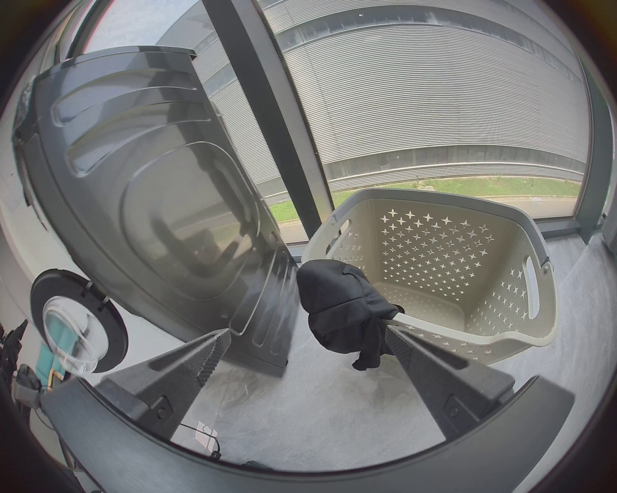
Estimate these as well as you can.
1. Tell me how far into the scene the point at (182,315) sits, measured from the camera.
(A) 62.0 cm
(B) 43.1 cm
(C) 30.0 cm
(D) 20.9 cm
D
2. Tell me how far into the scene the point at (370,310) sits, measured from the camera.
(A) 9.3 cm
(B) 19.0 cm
B
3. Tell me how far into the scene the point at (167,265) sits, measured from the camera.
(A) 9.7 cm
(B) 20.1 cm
B
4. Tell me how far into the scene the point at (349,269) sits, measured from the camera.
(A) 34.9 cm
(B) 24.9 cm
B
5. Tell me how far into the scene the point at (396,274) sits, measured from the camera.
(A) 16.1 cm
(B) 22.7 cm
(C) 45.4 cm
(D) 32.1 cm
C
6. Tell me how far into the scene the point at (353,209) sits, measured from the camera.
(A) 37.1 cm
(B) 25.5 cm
A
